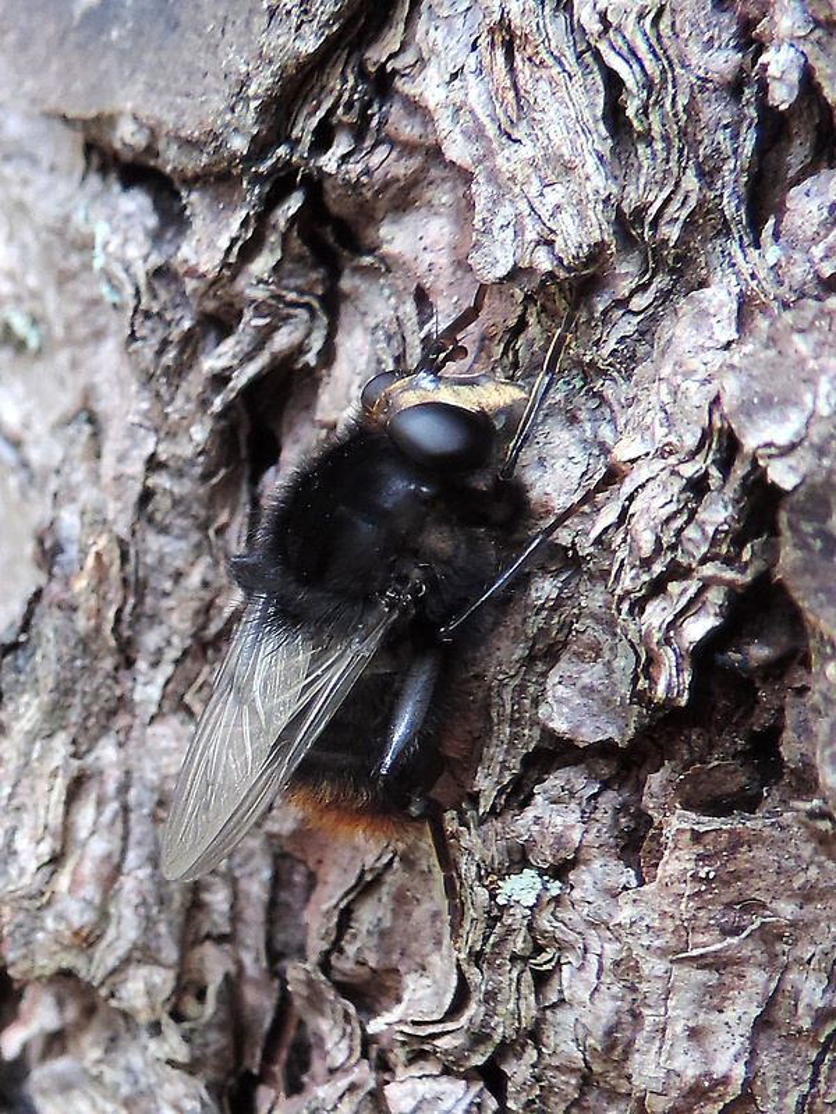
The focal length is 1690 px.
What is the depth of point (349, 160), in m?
0.05
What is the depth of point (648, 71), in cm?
4.4
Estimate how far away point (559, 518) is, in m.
0.05
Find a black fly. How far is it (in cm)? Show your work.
Location: (360, 609)
Edges: (197, 876), (564, 325)
Size in pixels = sqrt((564 - 197)^2 + (876 - 325)^2) = 662 px
Real size: about 2.0 cm
Depth = focal length * real size / size in pixels = 1690 * 2.0 / 662 = 5.1 cm
